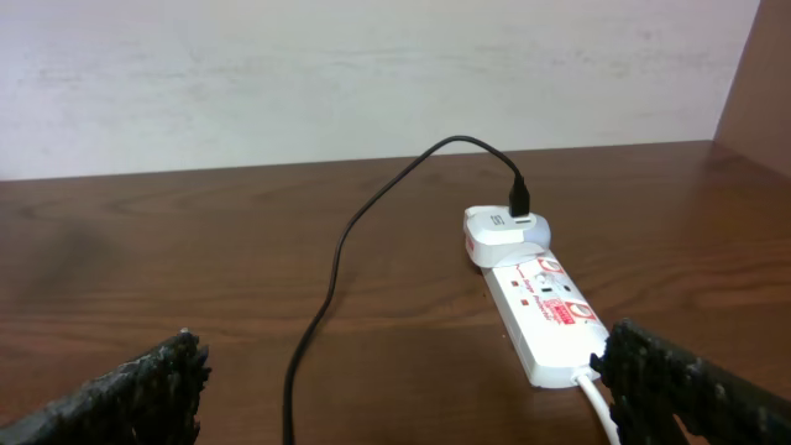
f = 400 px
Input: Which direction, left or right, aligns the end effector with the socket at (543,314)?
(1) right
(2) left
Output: (1)
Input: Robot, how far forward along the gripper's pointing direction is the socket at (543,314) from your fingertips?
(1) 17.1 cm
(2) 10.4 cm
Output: (1)
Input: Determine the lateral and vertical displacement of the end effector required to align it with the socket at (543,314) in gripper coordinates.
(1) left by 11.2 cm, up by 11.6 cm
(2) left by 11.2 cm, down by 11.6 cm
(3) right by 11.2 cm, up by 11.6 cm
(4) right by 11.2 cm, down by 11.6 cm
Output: (4)
